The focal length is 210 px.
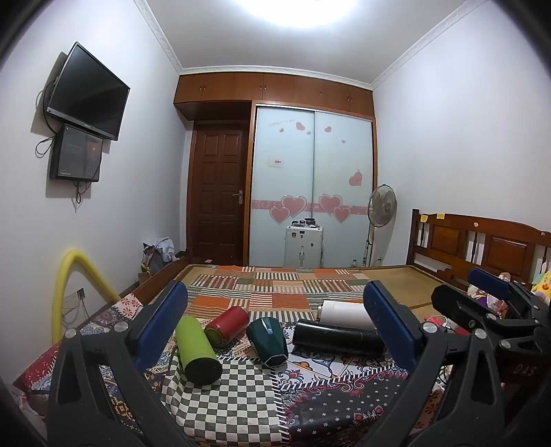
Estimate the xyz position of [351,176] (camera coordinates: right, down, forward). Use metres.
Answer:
(0.899, -0.536, 2.368)

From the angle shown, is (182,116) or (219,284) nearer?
(219,284)

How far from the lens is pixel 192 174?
2.829 meters

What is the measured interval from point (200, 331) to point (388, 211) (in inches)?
79.67

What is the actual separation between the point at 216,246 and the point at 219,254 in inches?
4.92

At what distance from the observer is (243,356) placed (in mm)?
358

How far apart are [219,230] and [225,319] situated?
2.600 m

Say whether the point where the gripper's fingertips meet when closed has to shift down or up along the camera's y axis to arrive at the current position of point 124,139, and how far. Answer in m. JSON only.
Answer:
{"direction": "up", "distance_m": 0.699}

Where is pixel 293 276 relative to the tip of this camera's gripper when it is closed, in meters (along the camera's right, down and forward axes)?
(0.116, 0.334, 1.264)

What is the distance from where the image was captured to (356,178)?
7.788ft

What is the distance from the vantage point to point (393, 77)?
1.715 meters

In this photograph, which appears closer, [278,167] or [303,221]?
[303,221]

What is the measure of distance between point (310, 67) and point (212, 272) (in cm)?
247.3

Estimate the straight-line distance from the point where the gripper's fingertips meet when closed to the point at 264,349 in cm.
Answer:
27.8

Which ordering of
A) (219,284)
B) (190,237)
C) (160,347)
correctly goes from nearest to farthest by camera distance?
1. (160,347)
2. (219,284)
3. (190,237)

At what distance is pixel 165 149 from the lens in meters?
2.160

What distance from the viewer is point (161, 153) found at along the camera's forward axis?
206.4 cm

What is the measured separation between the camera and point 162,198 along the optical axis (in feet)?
7.223

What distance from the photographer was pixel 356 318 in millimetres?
400

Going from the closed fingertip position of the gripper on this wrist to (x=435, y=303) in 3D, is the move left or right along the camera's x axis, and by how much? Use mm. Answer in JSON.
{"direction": "right", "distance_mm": 104}

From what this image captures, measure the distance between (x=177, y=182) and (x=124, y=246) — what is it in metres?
1.446

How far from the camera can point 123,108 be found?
1081mm

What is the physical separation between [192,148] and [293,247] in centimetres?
205.9

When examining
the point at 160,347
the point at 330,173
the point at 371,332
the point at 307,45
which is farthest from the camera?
the point at 330,173

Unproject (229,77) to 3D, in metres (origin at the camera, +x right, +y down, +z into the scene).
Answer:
(-0.571, -1.775, 2.116)

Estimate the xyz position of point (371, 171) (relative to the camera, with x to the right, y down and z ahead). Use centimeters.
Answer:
(117.8, -61.7, 238.2)
